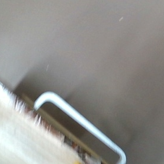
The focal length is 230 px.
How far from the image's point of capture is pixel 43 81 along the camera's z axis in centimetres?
49.2

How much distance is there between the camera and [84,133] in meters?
0.49

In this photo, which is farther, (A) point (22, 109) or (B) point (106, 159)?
(B) point (106, 159)

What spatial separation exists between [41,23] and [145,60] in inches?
9.24

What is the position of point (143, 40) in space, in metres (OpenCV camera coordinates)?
(0.138, -0.094, 0.509)

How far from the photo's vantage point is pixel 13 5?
49.3 cm

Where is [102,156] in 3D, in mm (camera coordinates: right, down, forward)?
(45, 165, 495)

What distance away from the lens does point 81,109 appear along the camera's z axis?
496 mm

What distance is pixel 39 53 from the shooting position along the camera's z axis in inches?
19.43

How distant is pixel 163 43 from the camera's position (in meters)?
0.51

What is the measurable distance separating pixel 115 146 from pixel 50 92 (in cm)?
18.5

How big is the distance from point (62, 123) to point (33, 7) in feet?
0.81

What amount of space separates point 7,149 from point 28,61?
0.20 meters

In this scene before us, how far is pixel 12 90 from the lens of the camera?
48.8cm

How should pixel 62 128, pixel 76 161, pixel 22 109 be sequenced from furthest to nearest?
pixel 62 128 > pixel 76 161 > pixel 22 109

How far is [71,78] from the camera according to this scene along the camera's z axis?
497mm

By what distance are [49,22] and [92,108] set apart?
0.20m

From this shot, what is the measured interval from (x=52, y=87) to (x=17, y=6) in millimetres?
177

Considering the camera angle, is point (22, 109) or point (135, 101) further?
point (135, 101)

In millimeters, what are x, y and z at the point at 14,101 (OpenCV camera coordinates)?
(-85, 25, 302)

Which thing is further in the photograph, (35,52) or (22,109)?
(35,52)

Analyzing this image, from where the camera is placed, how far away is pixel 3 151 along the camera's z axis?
0.35 metres

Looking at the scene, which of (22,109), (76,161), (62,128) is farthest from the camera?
(62,128)
